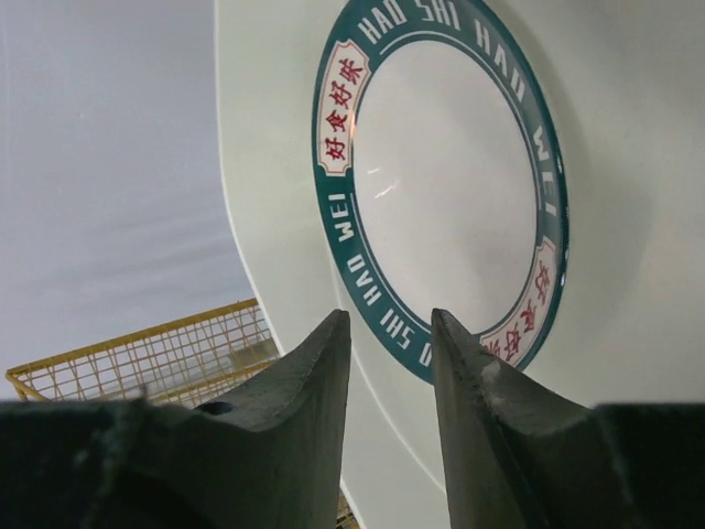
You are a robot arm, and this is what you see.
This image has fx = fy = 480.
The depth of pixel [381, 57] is 24 cm.
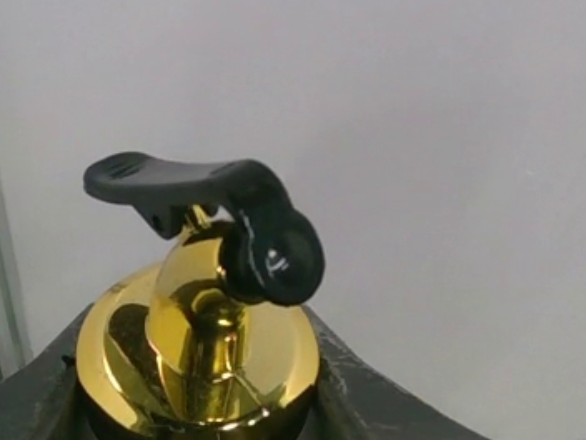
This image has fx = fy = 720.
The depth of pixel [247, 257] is 9 cm.
